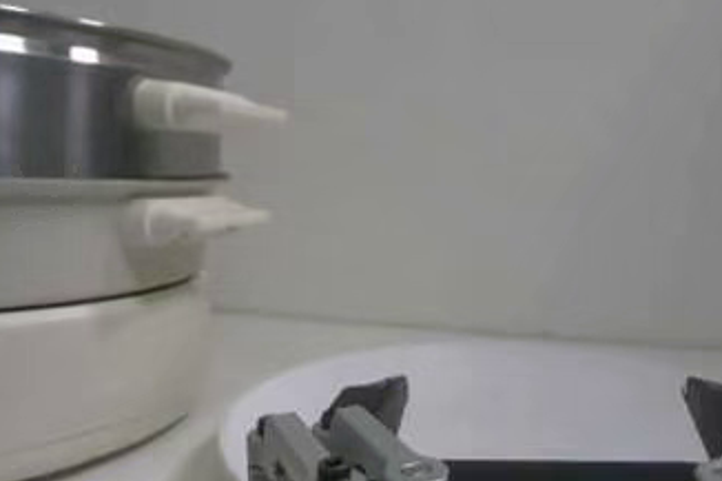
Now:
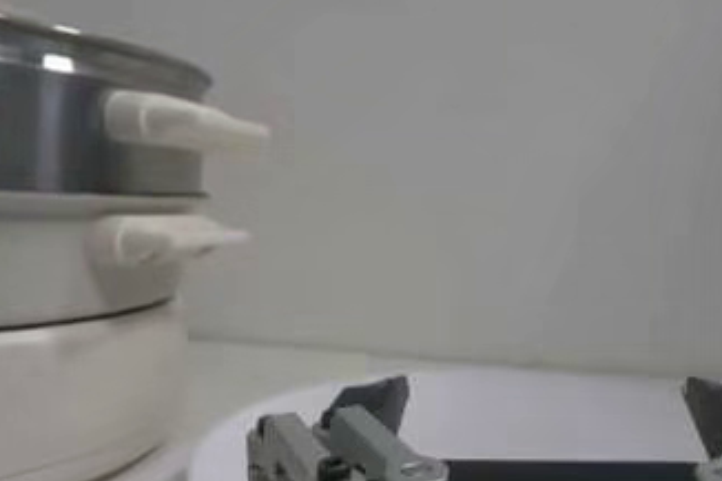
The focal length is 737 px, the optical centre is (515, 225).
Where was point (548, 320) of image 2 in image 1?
[552, 292]
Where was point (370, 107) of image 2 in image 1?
[379, 84]
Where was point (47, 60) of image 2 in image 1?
[74, 52]
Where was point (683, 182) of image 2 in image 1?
[685, 158]
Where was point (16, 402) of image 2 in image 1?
[57, 374]
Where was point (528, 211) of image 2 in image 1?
[533, 186]
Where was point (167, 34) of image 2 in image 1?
[178, 11]
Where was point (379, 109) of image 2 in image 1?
[388, 86]
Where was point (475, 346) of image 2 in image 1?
[481, 317]
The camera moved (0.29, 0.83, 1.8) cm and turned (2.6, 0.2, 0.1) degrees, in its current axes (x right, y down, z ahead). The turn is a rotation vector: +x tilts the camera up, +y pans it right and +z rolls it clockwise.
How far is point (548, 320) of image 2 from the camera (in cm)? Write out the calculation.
In image 1: (552, 292)
Lens distortion: small
Without the rotation = (552, 292) rotated by (-2.6, -0.2, -0.1) degrees = (550, 326)
Shift in y = 326 - 320 = 6 px, too small to triangulate
Estimated depth ~ 70.9 cm
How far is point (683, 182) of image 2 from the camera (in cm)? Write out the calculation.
In image 1: (685, 158)
Lens distortion: small
Without the rotation = (685, 158) rotated by (-2.6, -0.2, -0.1) degrees = (682, 191)
Shift in y = 191 - 182 = 9 px, too small to triangulate
Estimated depth ~ 70.0 cm
